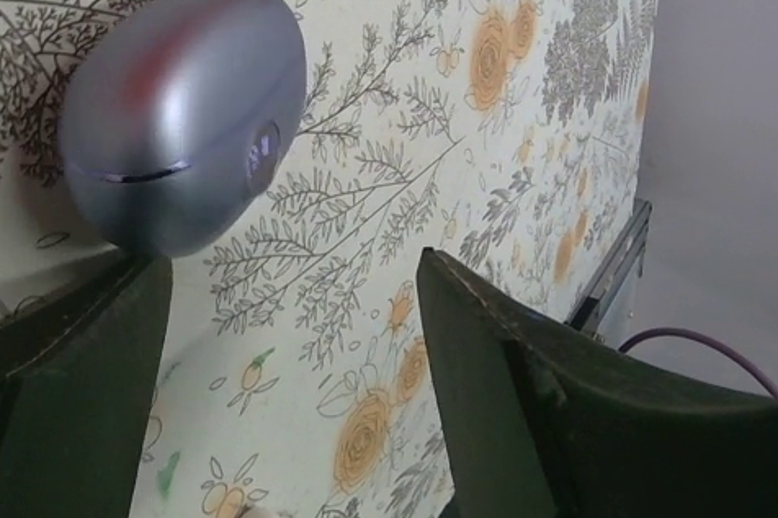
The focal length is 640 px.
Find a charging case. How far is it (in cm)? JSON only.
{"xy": [182, 115], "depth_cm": 10.7}
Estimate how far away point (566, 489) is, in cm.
6.8
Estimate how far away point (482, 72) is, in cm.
28.4
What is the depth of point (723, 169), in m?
0.62
